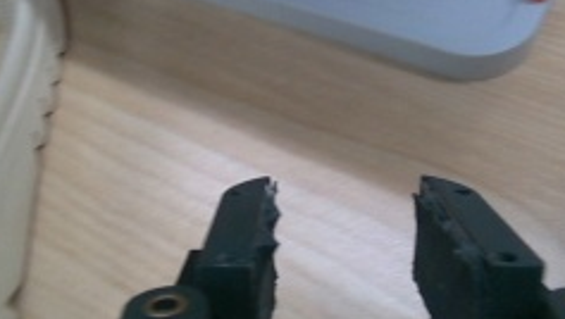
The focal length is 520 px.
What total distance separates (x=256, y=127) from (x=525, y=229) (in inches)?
3.65

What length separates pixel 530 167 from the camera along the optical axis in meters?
0.15

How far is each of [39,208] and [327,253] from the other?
0.343ft

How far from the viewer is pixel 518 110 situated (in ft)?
0.54

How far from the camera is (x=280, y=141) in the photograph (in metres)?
0.18

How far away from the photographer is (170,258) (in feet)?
0.54

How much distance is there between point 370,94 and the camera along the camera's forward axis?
0.589ft

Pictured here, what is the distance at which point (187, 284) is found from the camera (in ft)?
0.25

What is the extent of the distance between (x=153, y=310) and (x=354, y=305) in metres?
0.09

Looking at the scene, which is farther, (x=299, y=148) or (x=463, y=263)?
(x=299, y=148)

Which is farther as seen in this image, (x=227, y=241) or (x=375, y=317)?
(x=375, y=317)

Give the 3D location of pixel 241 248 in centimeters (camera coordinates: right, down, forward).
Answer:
(-0.6, 1.3, 7.6)

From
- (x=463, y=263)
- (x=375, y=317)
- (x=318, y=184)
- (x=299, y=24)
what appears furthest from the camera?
(x=299, y=24)

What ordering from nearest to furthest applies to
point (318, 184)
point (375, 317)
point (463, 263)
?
point (463, 263) < point (375, 317) < point (318, 184)

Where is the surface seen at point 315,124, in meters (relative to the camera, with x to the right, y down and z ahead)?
(0.012, -0.012, 0.178)

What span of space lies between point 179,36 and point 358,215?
0.11 metres

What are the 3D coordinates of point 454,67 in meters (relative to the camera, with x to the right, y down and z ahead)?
(0.057, -0.030, 0.172)

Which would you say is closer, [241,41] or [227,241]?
[227,241]

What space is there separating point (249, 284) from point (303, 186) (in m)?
0.10

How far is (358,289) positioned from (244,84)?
88 millimetres

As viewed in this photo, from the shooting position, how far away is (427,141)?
16.5 cm

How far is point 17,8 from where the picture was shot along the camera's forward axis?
7.94 inches

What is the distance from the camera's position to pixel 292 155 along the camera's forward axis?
0.17 m
